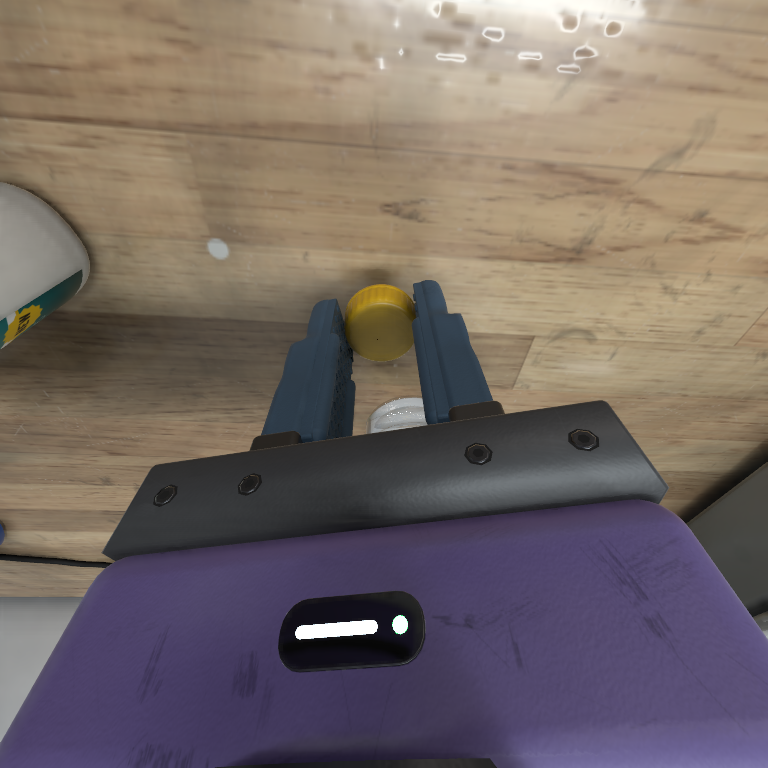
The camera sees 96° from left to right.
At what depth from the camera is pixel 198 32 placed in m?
0.12

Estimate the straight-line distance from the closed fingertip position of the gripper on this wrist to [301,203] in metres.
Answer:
0.06

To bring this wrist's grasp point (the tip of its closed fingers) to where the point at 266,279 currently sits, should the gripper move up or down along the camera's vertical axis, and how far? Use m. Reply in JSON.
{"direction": "up", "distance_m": 0.025}

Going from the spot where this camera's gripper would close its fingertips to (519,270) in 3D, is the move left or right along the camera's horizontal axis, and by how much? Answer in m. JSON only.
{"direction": "right", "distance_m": 0.070}

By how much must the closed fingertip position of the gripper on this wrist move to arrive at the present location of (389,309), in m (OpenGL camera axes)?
(0.003, 0.001, 0.015)

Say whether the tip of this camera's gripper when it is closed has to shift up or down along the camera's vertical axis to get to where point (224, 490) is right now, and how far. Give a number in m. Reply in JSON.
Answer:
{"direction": "down", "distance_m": 0.049}

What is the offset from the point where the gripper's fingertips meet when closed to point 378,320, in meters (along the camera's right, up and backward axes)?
(-0.001, -0.003, 0.012)

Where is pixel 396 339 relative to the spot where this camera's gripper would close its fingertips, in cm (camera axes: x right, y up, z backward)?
(0.7, -1.0, 0.6)

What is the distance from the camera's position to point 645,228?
0.16 meters

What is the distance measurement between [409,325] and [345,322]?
0.03 meters

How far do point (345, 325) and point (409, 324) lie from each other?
0.03 m

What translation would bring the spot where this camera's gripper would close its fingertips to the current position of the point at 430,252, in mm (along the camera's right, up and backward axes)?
(24, 36, -17)

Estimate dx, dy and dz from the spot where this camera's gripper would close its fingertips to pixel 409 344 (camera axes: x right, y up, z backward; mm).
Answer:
(12, -11, 5)

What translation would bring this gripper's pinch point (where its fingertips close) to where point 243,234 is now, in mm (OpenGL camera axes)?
(-64, 41, -10)

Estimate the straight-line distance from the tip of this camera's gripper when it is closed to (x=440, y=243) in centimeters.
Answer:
5.0

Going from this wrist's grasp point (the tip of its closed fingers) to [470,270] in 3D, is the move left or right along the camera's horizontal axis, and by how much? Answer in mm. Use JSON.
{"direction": "right", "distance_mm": 45}

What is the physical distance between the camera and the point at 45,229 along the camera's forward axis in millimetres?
142

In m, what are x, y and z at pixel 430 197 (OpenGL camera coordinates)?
(0.020, 0.082, -0.152)

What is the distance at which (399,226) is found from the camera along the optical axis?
160mm

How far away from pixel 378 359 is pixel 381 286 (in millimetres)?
31
